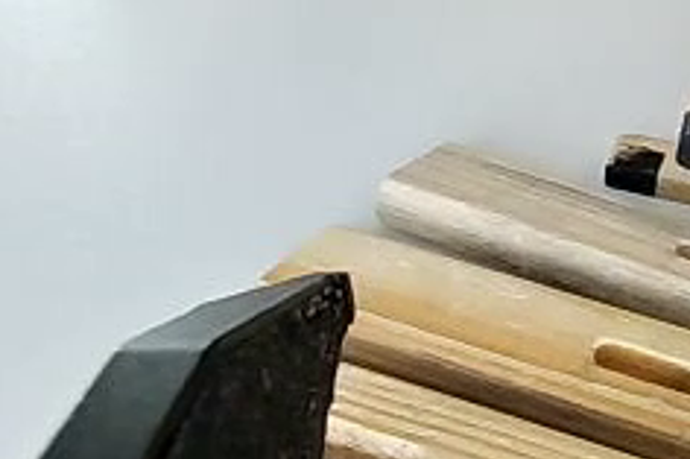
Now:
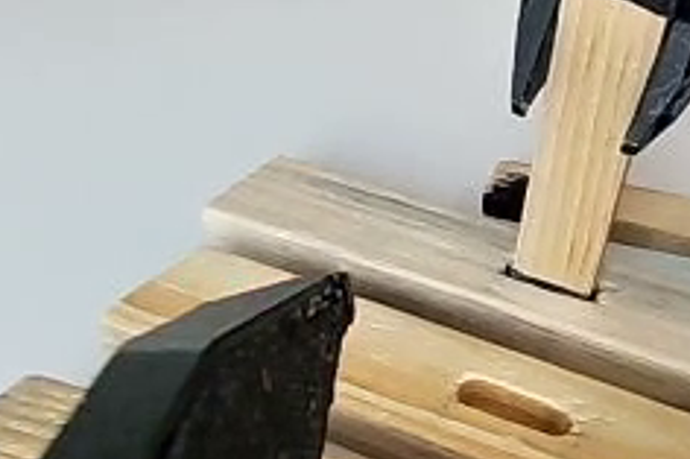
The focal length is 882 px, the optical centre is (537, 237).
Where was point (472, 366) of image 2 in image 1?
[605, 332]
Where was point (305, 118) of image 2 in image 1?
[429, 93]
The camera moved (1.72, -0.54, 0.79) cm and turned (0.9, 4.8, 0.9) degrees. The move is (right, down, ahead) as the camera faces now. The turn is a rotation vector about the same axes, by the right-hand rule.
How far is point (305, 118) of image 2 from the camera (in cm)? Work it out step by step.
Match in image 1: (429, 93)
Lens distortion: small
With the camera's turn undone = (429, 93) rotated by (-0.9, -4.8, -0.9) degrees = (351, 108)
Parallax in x = 351 - 305 = 46 px
Pixels from centre = 351 - 537 = -186 px
Depth = (focal length * move right - pixels from centre * move ahead) / parallax = (882 * 1.72 - (-186) * 0.79) / 46 = (1517.04 - (-146.94)) / 46 = 1663.98 / 46 = 36.2 cm
